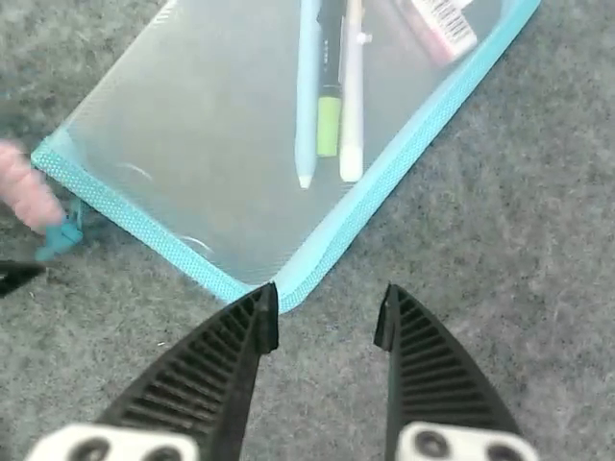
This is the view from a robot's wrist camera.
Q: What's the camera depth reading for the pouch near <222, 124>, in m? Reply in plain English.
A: Close to 0.205m.
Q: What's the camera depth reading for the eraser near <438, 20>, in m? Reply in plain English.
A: Close to 0.216m.
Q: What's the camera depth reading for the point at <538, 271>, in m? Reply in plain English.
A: Close to 0.228m.
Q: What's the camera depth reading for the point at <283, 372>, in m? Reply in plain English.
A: Close to 0.214m.
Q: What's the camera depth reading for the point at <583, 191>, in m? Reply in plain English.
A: Close to 0.229m.
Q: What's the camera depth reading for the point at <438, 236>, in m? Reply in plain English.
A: Close to 0.221m.
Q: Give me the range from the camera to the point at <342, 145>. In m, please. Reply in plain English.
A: 0.212m, roughly.
